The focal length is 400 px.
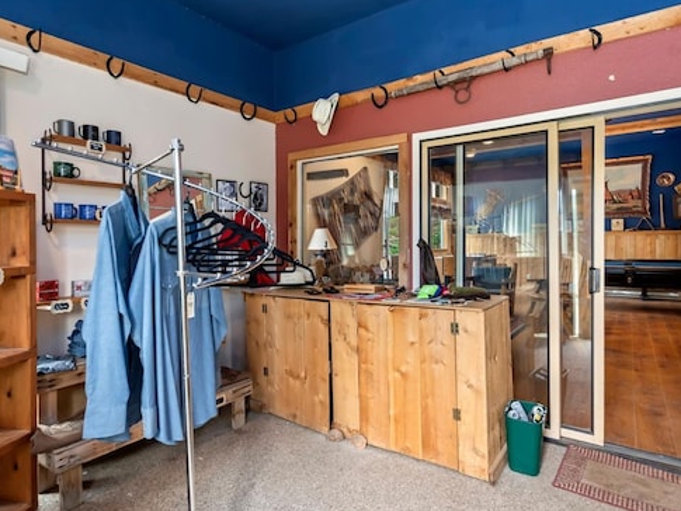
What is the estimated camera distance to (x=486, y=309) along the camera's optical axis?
2270mm

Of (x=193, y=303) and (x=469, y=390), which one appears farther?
(x=469, y=390)

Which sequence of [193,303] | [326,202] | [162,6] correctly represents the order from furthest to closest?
[326,202] > [162,6] > [193,303]

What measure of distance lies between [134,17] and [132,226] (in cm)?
200

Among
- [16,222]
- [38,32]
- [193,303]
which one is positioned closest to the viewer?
[193,303]

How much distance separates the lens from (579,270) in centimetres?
273

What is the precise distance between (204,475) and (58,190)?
1.91m

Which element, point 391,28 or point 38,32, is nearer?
point 38,32

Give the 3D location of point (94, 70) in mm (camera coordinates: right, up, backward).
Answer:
(-1617, 1216, -2564)

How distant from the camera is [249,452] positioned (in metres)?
2.59

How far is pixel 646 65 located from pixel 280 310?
2.77 metres

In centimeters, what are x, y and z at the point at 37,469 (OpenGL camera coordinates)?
(-150, -106, -199)

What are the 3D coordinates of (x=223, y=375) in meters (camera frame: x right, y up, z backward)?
(-0.88, -0.89, -3.03)

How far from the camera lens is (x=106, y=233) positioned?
1.56m

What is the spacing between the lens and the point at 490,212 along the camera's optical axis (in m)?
2.97

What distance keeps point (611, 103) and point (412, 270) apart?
1.67 m

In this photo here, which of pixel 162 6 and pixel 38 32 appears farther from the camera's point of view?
pixel 162 6

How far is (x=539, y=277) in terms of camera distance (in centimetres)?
282

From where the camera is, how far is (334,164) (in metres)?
3.65

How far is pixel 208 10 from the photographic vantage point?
3151 mm

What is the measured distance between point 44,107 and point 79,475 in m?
2.06

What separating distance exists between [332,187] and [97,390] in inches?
101

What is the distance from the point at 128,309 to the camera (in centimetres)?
162
